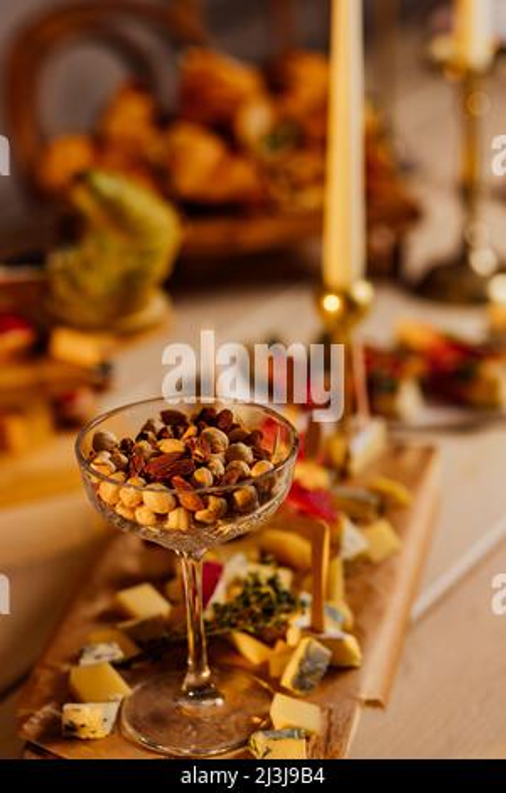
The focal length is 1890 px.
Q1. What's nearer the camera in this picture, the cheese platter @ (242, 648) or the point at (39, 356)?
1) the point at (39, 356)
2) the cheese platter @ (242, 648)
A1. 2

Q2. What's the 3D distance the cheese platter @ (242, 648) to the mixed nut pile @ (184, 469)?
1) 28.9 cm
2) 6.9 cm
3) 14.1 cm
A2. 3

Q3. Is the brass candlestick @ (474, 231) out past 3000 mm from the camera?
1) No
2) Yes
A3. 1

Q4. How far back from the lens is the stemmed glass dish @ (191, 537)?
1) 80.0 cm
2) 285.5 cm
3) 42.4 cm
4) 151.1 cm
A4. 1

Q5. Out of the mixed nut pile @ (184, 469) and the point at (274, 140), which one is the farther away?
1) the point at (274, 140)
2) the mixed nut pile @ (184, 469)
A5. 1

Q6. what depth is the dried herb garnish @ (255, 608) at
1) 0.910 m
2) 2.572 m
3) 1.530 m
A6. 1

